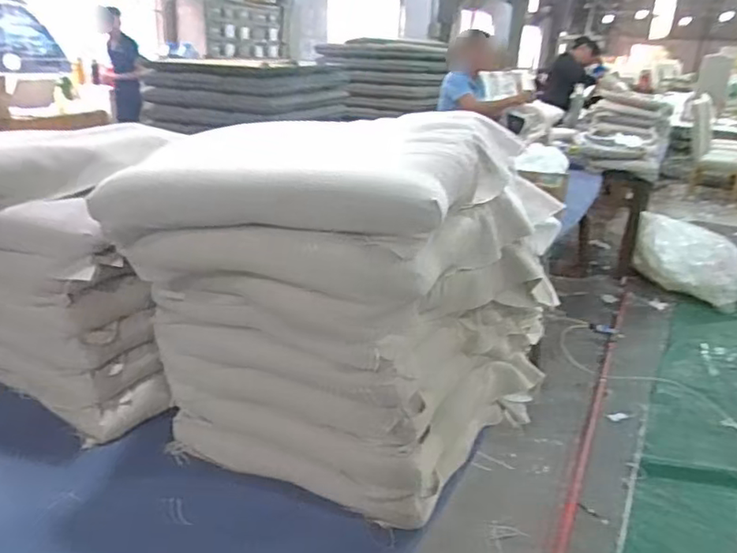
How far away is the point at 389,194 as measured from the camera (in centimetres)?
65.4

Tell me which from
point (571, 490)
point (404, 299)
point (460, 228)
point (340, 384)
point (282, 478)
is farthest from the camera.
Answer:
point (571, 490)

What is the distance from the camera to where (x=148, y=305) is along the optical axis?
1.046 metres

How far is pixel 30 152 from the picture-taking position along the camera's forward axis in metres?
0.937

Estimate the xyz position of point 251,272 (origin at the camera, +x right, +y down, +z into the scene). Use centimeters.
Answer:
(-14.7, -0.4, 75.3)

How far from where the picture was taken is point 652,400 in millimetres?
2575

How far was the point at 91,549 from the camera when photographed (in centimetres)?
81.6

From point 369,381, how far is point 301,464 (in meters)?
0.218

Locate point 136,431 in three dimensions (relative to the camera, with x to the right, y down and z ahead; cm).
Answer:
(-40.2, 26.8, 103.6)

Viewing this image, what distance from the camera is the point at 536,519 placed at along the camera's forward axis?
6.053 feet

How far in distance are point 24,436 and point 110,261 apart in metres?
0.351

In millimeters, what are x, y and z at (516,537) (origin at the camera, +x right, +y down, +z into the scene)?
(452, 797, 1833)

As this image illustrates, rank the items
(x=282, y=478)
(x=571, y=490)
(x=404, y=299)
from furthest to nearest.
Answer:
1. (x=571, y=490)
2. (x=282, y=478)
3. (x=404, y=299)

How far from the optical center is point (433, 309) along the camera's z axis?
0.792 meters

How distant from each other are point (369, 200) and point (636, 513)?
74.42 inches

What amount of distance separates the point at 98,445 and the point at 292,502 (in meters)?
0.358

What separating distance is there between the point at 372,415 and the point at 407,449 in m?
0.073

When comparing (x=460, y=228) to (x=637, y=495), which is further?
(x=637, y=495)

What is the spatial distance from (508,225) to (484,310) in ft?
0.497

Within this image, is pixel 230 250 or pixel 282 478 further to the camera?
pixel 282 478

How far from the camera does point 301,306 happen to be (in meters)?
0.755

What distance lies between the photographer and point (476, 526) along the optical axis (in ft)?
6.191

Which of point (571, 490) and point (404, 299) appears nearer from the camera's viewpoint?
point (404, 299)
